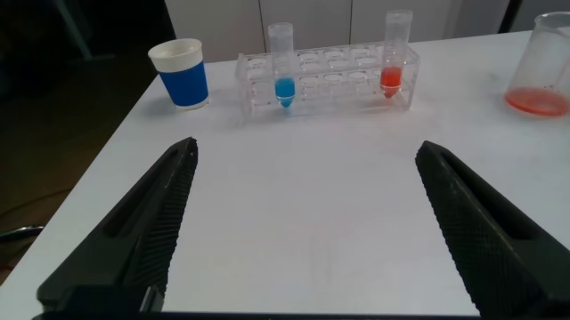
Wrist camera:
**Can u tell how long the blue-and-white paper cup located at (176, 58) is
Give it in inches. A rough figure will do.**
~4 in

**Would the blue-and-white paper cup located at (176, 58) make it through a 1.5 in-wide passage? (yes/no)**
No

